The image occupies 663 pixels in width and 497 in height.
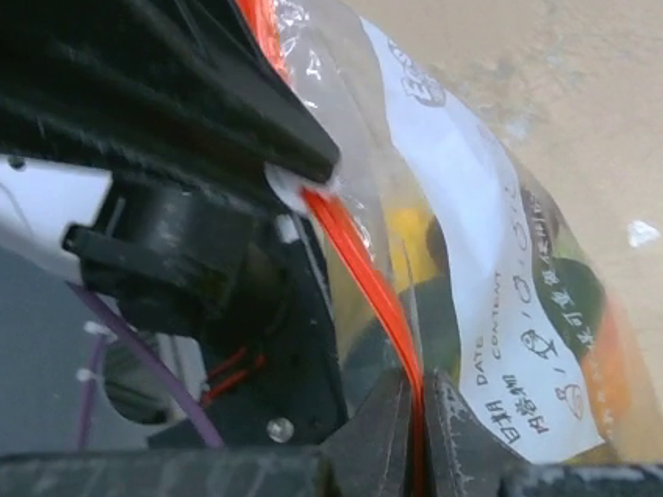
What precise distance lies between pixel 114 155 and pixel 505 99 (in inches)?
14.54

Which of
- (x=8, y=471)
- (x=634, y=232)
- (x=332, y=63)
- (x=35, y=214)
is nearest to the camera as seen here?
(x=8, y=471)

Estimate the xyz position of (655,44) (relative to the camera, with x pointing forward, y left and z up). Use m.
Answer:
(0.426, -0.219, 0.138)

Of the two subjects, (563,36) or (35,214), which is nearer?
(35,214)

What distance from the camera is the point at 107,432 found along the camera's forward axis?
442 millimetres

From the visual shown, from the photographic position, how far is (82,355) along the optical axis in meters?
0.47

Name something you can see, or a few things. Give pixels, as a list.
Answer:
- clear zip-top bag [490,263]

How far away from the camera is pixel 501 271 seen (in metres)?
0.19

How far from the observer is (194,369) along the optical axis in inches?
17.04

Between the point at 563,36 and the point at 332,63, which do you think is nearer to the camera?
the point at 332,63

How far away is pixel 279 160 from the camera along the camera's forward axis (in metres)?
0.14

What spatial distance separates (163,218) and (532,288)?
184mm

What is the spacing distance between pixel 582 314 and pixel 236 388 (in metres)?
0.26

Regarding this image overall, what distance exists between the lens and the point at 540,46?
458mm

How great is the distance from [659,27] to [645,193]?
13.0cm

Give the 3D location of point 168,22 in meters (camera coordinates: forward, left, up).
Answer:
(0.118, 0.027, 0.038)

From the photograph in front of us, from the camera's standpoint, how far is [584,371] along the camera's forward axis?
20.0cm

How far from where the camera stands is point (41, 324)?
19.52 inches
